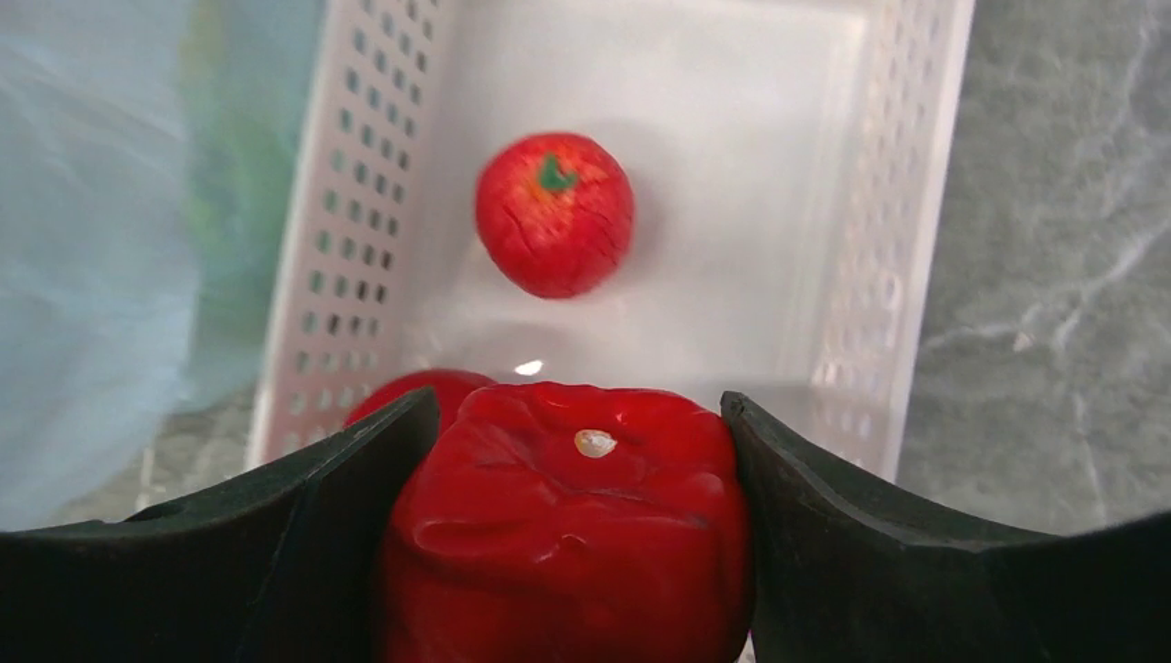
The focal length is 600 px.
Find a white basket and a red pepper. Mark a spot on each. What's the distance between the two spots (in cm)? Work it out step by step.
White basket: at (767, 107), depth ≈ 26.9 cm
Red pepper: at (566, 555), depth ≈ 8.6 cm
Offset across the image ≈ 15.5 cm
Depth offset = 26.9 − 8.6 = 18.3 cm
Straight-line distance = √(offset across the image² + depth offset²) = √(15.5² + 18.3²) = 24.0 cm
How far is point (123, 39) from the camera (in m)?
0.301
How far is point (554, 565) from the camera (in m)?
0.085
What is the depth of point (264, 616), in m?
0.074
